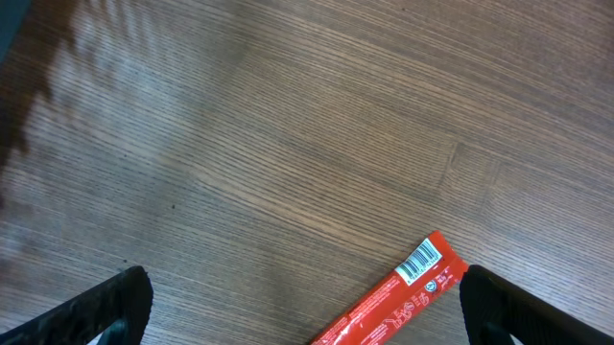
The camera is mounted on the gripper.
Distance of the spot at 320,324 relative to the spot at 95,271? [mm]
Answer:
Somewhere around 150 millimetres.
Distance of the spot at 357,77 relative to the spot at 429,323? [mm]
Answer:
Somewhere around 181 millimetres.
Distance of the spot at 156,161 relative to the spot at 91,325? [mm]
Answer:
Somewhere around 149 millimetres.
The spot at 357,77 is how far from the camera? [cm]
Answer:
22.1 centimetres or so.
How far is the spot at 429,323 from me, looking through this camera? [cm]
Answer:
Close to 21.7 centimetres.
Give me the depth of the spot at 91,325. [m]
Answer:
Roughly 0.070 metres.
